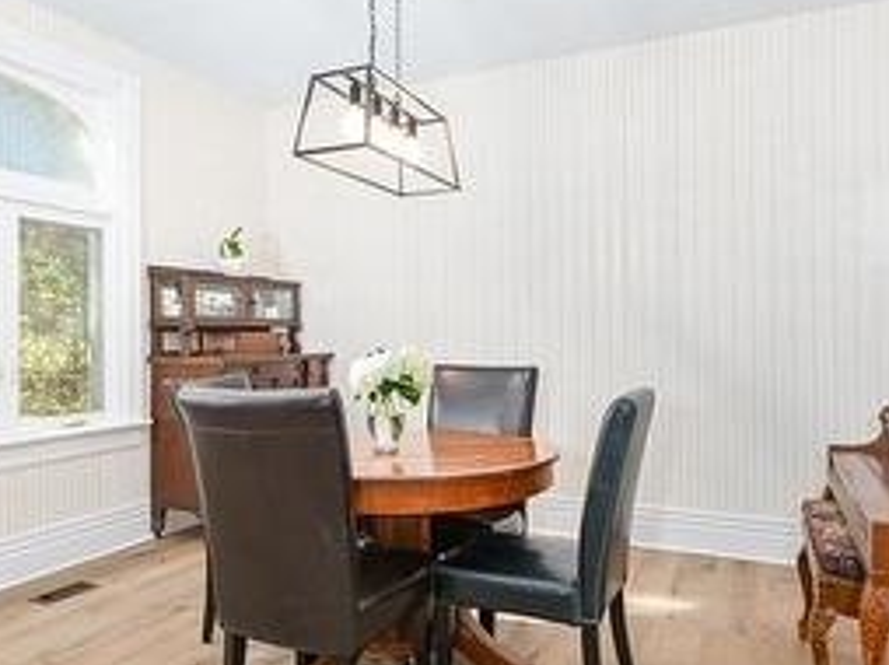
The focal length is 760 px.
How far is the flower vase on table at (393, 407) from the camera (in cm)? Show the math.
Opposite edges: (388, 347), (388, 454)
Physical size ≈ 36.4 cm
Size in pixels = 454 − 347 = 107 px
Distance from the camera = focal length × physical size ÷ size in pixels = 760 × 36.4 ÷ 107 = 258.5 cm
